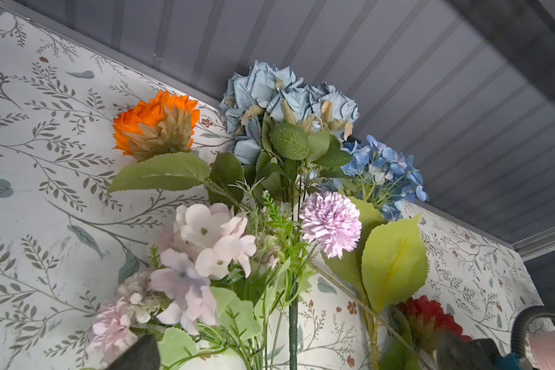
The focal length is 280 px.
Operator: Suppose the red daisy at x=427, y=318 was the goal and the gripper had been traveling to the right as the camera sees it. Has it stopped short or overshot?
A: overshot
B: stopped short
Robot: B
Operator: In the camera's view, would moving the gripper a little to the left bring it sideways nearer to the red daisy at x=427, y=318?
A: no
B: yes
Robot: A
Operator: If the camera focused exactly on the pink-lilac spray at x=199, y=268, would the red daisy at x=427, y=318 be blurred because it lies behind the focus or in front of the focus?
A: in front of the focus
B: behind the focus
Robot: B
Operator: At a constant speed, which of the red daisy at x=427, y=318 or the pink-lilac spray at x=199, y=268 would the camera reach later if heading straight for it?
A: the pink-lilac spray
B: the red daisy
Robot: B
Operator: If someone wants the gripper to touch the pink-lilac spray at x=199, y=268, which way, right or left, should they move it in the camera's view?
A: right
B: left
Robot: B
